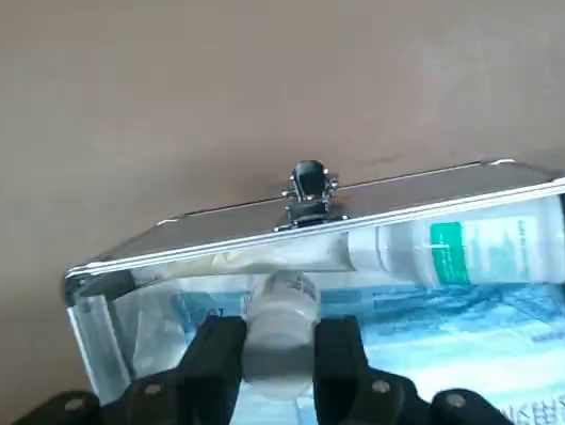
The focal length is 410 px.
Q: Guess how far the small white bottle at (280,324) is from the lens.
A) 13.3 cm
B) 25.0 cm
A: A
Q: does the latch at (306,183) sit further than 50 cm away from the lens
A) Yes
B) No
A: B
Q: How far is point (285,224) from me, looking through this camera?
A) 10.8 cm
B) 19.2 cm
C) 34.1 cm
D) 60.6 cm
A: B
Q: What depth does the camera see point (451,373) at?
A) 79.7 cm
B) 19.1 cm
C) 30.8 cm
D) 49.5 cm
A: B
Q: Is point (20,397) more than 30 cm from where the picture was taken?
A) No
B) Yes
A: B
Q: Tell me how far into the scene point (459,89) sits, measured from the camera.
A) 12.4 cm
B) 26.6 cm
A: B
